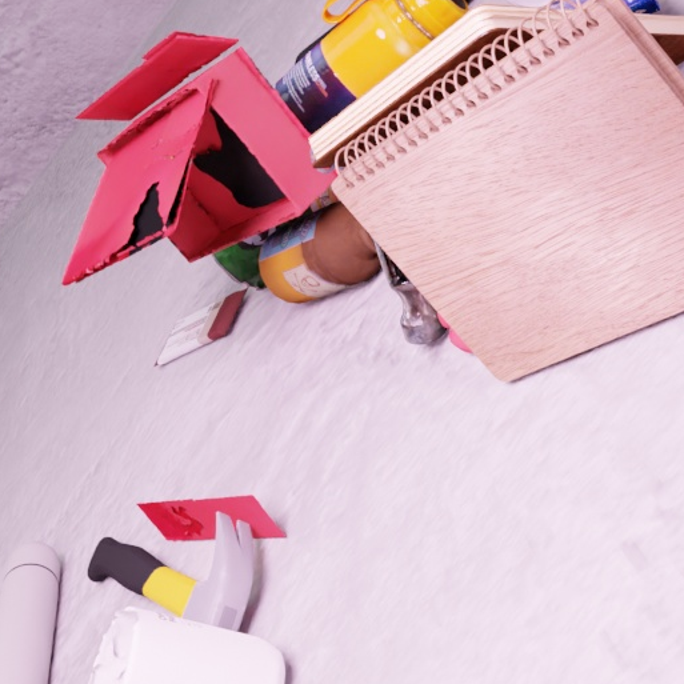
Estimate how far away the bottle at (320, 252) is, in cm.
98.6
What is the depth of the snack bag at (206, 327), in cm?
124.5
